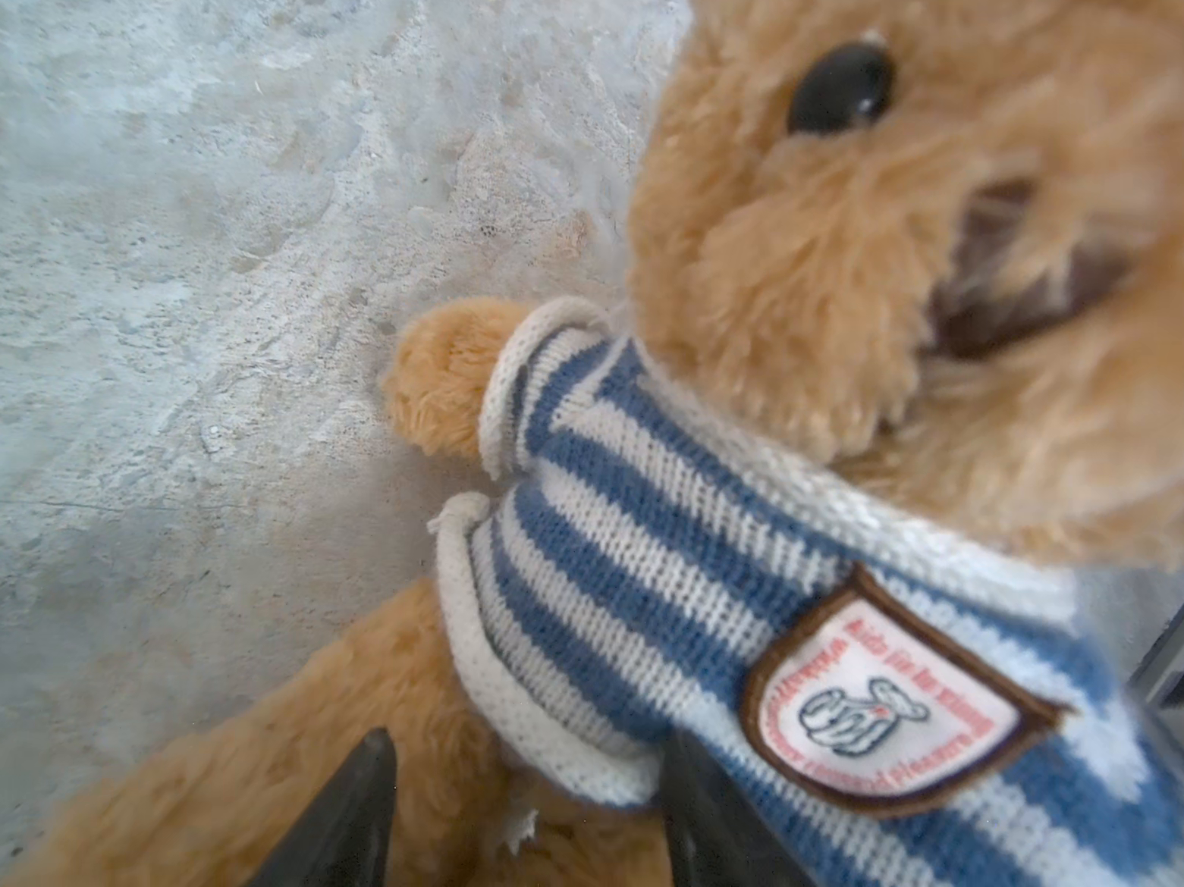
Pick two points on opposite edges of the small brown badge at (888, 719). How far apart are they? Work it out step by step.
Actual size ≈ 2.9 cm
Edges: (830, 802), (946, 637)
Size in the image = √((946 − 830)² + (802 − 637)²) = 202 px
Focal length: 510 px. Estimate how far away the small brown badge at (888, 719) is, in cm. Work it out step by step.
Distance = focal length × actual size / size in the image = 510 × 2.9 / 202 = 7.3 cm
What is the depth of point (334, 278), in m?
0.171
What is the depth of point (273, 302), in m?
0.162
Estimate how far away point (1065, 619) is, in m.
0.075
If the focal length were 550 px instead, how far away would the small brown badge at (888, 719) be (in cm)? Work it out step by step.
Distance = focal length × actual size / size in the image = 550 × 2.9 / 202 = 7.9 cm
